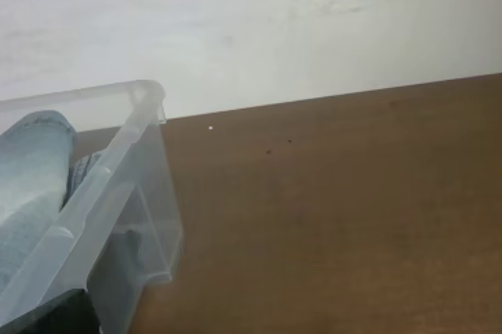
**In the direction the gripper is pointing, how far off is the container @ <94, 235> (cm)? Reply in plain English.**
Projected onto the approach axis, the distance from the fingertips to the container comes to 10.4 cm.

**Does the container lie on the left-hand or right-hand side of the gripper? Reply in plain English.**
Compared with the jaws, the container is off to the left.

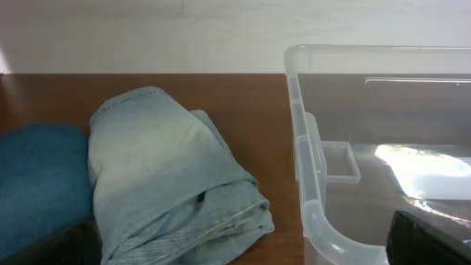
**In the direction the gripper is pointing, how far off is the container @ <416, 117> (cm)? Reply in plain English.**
Projected onto the approach axis, the distance from the fingertips to the container comes to 27.3 cm.

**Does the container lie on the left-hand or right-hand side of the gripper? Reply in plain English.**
Compared with the jaws, the container is off to the right.

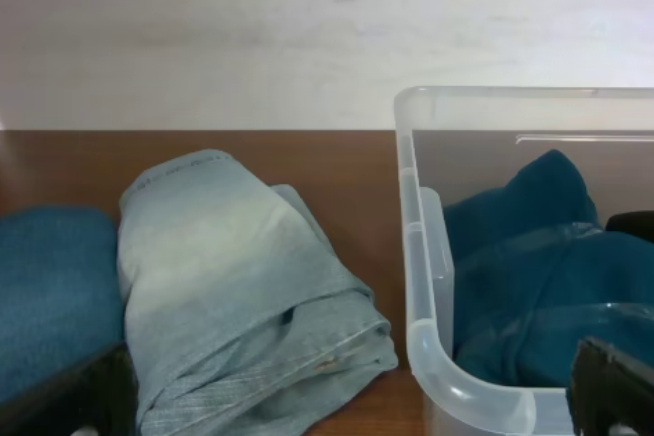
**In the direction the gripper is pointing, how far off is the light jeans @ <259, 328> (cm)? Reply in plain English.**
Projected onto the approach axis, the distance from the fingertips to the light jeans @ <259, 328> comes to 13.1 cm.

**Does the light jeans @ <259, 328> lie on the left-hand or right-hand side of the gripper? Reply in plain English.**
Compared with the jaws, the light jeans @ <259, 328> are off to the left.

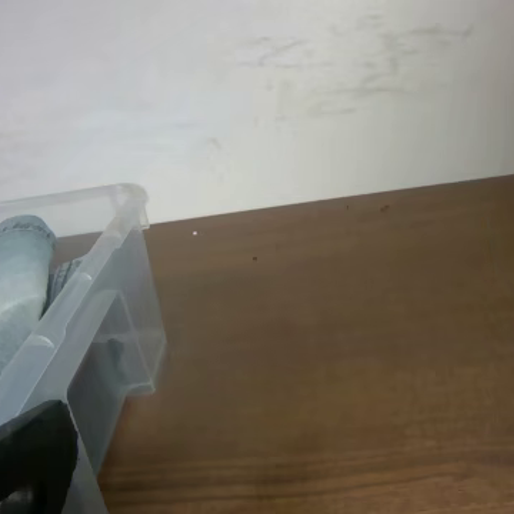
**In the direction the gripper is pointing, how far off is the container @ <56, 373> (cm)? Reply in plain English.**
Projected onto the approach axis, the distance from the fingertips to the container comes to 8.3 cm.

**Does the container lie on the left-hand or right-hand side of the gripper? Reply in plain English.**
Compared with the jaws, the container is off to the left.

